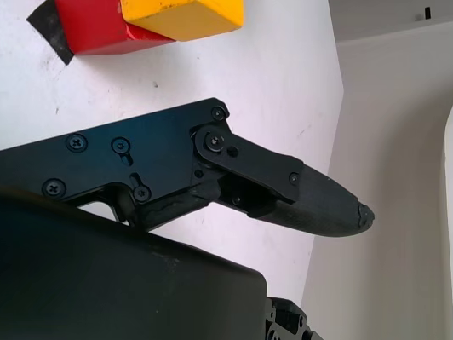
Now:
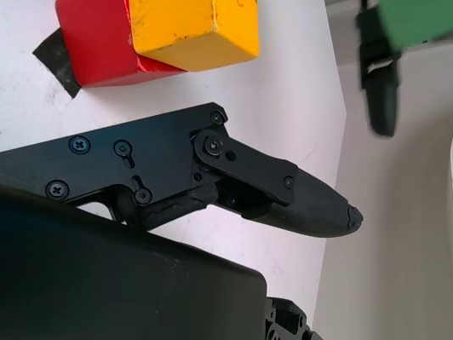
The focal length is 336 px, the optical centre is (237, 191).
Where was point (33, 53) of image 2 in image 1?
[27, 19]
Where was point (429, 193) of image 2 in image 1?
[423, 171]
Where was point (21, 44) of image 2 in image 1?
[16, 11]
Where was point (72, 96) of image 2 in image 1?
[66, 63]
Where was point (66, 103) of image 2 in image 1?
[60, 70]
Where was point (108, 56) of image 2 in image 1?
[99, 24]
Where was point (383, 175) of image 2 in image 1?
[379, 152]
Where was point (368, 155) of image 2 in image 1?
[364, 133]
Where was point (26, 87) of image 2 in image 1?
[22, 53]
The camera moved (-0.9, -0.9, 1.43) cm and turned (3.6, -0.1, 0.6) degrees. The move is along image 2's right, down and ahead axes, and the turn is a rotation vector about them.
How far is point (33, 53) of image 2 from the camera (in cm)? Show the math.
Match in image 1: (27, 19)
Lens distortion: small
Without the rotation = (27, 19) rotated by (-3.6, 0.1, -0.6) degrees = (32, 47)
Shift in y = 47 − 53 = -6 px, too small to triangulate
Depth by eye ≈ 16.9 cm
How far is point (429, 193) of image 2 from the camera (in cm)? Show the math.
Match in image 1: (423, 171)
Lens distortion: small
Without the rotation = (423, 171) rotated by (-3.6, 0.1, -0.6) degrees = (423, 190)
Shift in x = 423 − 429 = -6 px, too small to triangulate
Depth by eye ≈ 98.6 cm
